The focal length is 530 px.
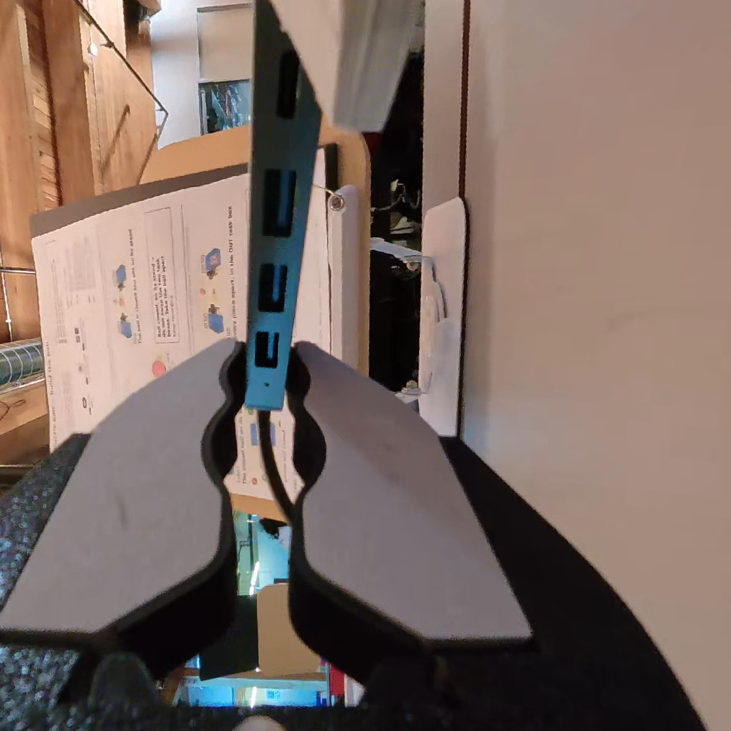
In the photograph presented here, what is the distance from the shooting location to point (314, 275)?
41.6 centimetres

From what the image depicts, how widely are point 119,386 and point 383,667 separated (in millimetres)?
547

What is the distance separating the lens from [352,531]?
0.249 ft

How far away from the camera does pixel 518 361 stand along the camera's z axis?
34.3 centimetres

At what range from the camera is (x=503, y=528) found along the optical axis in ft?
0.265

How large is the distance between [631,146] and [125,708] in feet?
0.808

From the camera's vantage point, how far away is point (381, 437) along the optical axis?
0.095 metres

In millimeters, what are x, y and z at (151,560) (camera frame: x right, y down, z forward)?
(-29, 27, 66)

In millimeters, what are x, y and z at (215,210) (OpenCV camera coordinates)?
(-137, -134, 454)

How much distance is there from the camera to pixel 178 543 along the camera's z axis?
0.069 meters

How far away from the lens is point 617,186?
23.9cm

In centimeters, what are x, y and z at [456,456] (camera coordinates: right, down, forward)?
(1.4, 1.6, 9.4)

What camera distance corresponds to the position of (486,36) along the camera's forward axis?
1.312 ft

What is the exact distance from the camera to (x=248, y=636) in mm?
1888
